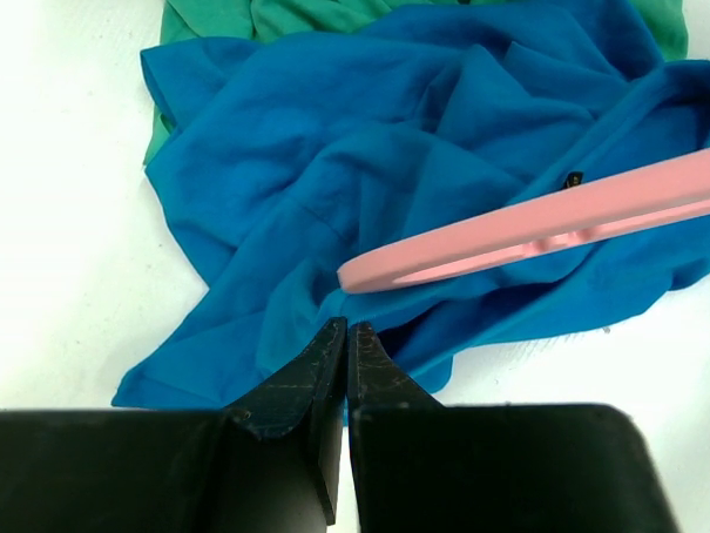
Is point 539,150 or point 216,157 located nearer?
point 539,150

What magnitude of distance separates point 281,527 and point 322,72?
22.7 centimetres

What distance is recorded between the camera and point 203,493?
37mm

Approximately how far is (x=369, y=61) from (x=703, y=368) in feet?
0.876

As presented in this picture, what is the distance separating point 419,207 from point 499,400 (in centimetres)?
14.2

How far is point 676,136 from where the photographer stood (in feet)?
0.707

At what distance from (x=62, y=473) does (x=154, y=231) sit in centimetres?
29.1

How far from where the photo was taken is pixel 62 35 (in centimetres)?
30.7

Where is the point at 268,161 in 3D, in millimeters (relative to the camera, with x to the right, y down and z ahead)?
(-49, -59, 260)

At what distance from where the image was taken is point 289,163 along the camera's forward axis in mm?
263

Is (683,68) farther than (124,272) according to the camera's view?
No

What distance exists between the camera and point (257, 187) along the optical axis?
0.859 ft

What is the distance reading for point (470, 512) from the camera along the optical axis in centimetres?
2.9

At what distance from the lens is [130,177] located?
30.1cm

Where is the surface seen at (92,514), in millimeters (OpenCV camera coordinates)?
(-17, 16, 29)

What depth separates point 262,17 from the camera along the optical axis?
0.275m

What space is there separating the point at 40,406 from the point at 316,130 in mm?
253

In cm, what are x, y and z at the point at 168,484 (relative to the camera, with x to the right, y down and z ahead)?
(-1.3, 1.5, 3.1)

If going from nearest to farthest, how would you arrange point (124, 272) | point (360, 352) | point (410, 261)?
1. point (360, 352)
2. point (410, 261)
3. point (124, 272)

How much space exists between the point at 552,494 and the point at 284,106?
24.5cm

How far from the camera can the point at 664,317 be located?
273 mm

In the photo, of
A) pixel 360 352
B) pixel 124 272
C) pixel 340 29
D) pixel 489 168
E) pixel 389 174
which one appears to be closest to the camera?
pixel 360 352

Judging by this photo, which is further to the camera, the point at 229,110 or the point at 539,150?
the point at 229,110
